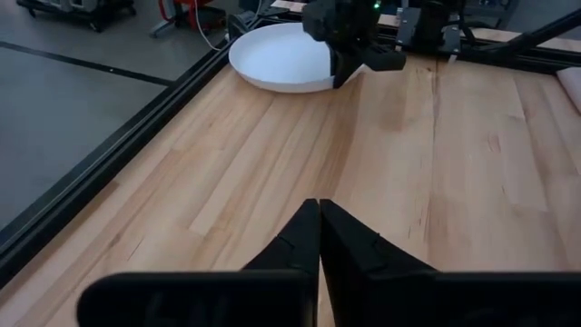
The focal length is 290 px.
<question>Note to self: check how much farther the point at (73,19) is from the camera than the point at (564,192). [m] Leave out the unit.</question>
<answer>2.42</answer>
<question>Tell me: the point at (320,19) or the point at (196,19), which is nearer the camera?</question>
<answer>point at (320,19)</answer>
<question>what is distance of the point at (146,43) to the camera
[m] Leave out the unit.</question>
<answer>2.51</answer>
